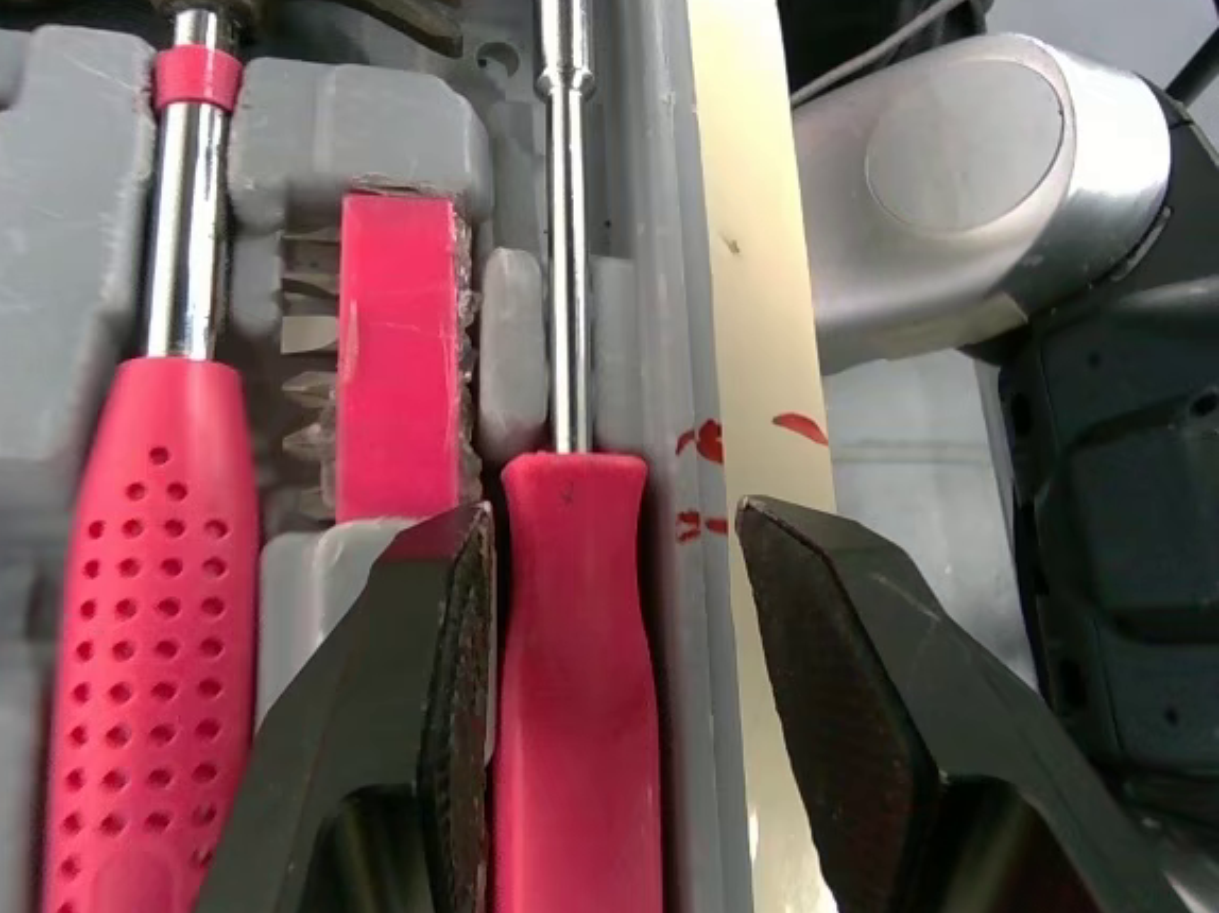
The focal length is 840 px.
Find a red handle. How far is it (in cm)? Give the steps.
Location: (160, 593)
Edges: (61, 651), (251, 666)
Apparent size = sqrt((251 - 61)^2 + (666 - 651)^2) = 191 px
True size: about 2.1 cm
Depth = focal length * true size / apparent size = 840 * 2.1 / 191 = 9.2 cm
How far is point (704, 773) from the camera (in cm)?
10.5
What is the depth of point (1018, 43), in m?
0.241
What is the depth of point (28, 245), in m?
0.106
